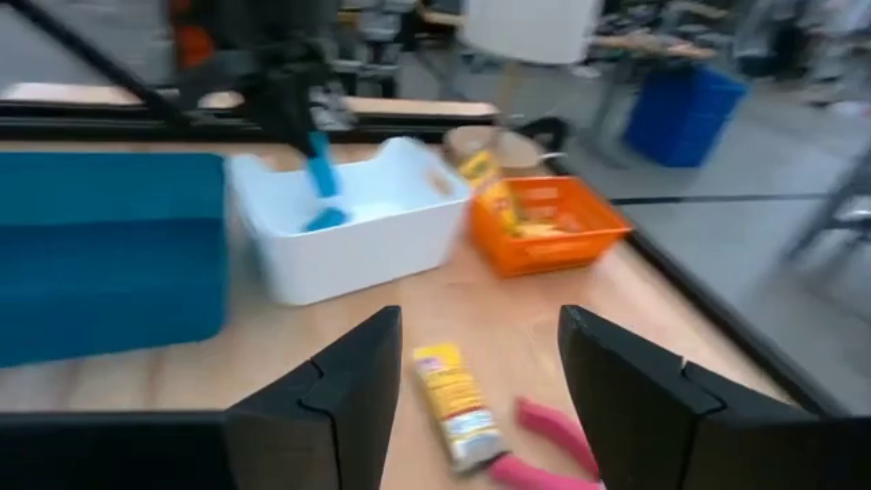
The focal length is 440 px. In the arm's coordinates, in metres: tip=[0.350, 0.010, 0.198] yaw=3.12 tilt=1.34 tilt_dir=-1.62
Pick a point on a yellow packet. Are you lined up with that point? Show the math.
Yellow packet: at (456, 395)
Spot straight below the gripper: below the picture
Gap right in the picture ≈ 0.023 m
Gap up in the picture ≈ 0.117 m
Picture right, in the arm's axes = (cos(yaw), sin(yaw)) = (cos(3.12), sin(3.12)) = (-1.000, 0.022)
Picture up, in the arm's axes = (-sin(yaw), cos(yaw)) = (-0.022, -1.000)
Move = gap right · picture right + gap up · picture up = 0.023 · (-1.000, 0.022) + 0.117 · (-0.022, -1.000) = (-0.026, -0.116) m
New position = tip + move = (0.350, 0.010) + (-0.026, -0.116) = (0.324, -0.106) m
Length of the move = √((-0.026)² + (-0.116)²) = 0.119 m
Lined up (within 0.02 m)? 0.119 ≥ 0.02, so no
